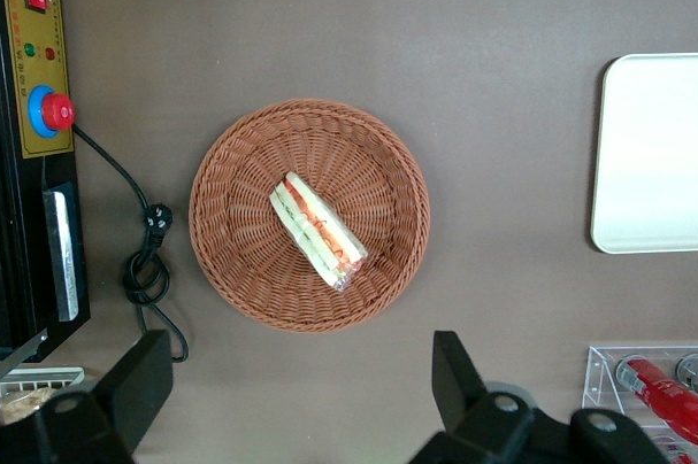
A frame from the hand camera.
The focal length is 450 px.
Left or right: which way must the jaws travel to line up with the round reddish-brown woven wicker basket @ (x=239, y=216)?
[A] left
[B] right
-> A
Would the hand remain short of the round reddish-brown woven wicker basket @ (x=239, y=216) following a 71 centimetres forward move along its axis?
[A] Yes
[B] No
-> B
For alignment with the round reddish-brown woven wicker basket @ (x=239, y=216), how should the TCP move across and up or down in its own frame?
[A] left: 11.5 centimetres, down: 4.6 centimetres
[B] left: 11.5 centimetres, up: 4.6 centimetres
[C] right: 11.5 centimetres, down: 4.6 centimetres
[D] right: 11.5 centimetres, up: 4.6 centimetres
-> A
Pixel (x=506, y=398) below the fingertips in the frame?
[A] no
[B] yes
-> B
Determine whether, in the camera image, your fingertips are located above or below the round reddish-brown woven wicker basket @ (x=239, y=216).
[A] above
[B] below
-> B
